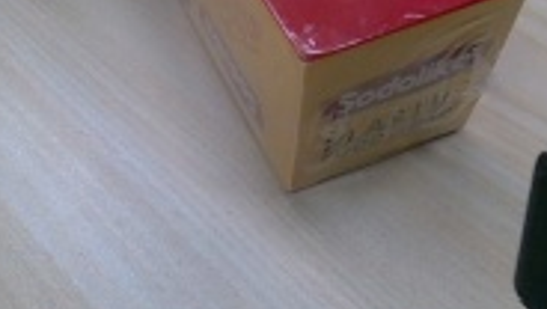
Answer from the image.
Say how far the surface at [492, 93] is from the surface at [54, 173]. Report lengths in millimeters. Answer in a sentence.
The surface at [492, 93] and the surface at [54, 173] are 119 mm apart.
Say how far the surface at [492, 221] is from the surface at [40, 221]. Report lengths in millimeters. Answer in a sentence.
The surface at [492, 221] and the surface at [40, 221] are 109 mm apart.
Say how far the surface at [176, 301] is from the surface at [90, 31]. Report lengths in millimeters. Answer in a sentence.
The surface at [176, 301] and the surface at [90, 31] are 90 mm apart.
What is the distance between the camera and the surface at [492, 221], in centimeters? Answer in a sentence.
The surface at [492, 221] is at a depth of 16.3 cm.
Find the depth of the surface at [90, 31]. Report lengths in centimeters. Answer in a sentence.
The estimated depth of the surface at [90, 31] from the camera is 19.0 cm.
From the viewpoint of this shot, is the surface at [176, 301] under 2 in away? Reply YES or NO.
NO
